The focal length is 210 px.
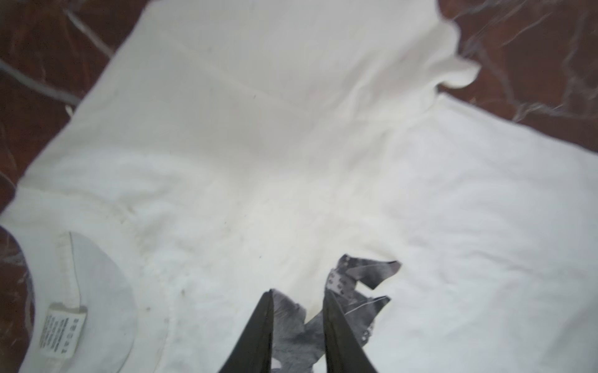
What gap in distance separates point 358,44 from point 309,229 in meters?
0.149

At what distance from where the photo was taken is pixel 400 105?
18.0 cm

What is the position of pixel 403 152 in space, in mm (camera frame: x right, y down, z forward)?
(92, -27, 183)

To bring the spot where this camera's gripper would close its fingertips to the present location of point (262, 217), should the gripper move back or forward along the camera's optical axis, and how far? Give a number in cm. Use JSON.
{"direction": "forward", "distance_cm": 7.5}

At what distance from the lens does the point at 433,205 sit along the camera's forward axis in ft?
0.620

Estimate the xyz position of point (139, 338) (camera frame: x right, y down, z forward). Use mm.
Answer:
(-122, 111, 162)

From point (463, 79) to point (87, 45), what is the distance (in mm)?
298

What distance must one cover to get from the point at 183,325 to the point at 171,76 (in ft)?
0.587

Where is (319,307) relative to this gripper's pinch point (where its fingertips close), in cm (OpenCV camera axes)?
(1.9, 4.7, 8.6)

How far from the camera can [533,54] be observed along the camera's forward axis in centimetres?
19.7

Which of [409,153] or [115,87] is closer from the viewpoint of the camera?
[115,87]

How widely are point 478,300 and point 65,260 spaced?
0.349m

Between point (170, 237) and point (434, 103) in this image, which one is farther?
point (434, 103)

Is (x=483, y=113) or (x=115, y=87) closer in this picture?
(x=115, y=87)

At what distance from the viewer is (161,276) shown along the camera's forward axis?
16.1cm

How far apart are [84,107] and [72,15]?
0.058 metres

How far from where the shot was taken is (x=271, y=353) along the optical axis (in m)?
0.084

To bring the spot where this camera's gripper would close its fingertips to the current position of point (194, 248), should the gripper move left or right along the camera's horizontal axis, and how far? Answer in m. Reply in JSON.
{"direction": "left", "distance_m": 0.080}

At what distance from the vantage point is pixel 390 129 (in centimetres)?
18.0

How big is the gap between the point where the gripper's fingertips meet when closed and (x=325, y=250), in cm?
8.7

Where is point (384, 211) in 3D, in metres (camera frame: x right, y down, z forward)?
(0.075, 0.021, 0.183)

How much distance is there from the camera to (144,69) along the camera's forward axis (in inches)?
5.93

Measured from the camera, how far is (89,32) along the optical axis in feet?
0.474

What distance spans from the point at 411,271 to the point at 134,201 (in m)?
0.236

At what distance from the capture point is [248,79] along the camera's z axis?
0.161m
